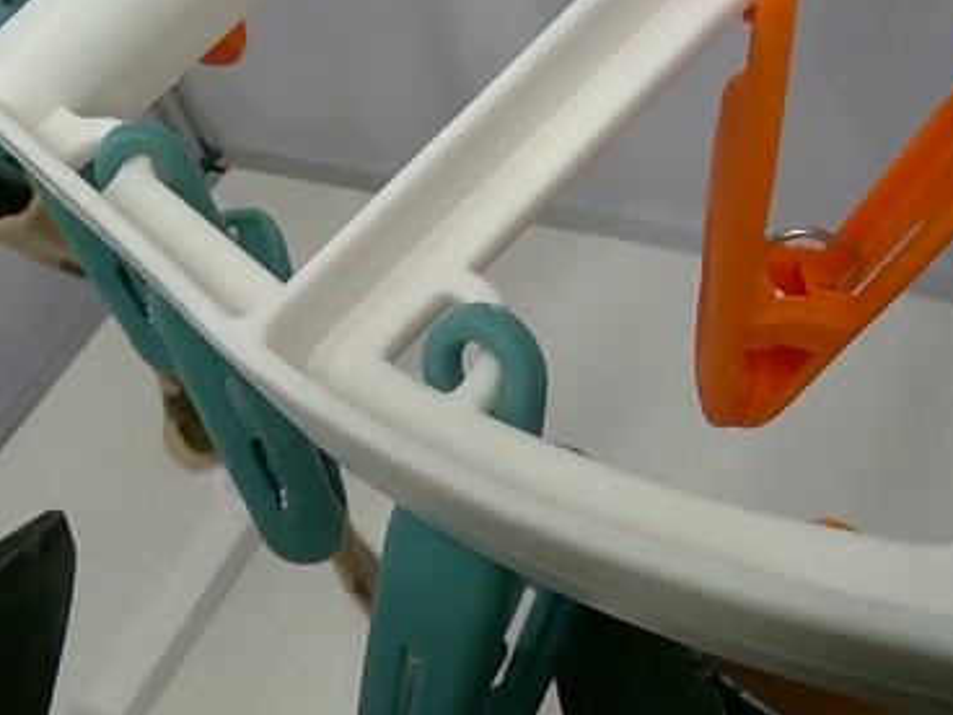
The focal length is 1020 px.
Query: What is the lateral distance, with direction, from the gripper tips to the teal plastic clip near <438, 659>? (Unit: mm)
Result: right 15 mm
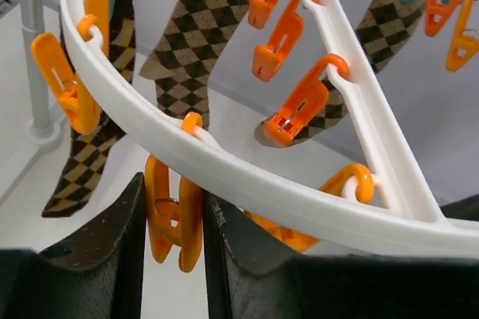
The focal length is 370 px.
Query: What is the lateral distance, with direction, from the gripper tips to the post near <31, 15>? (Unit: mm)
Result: left 155 mm
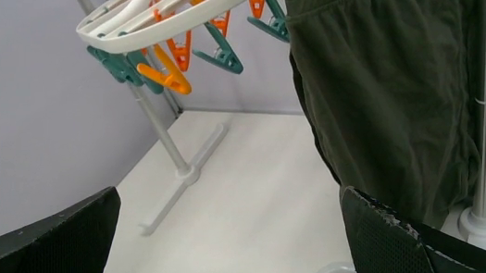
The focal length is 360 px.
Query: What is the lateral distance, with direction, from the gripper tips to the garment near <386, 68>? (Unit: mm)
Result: right 139 mm
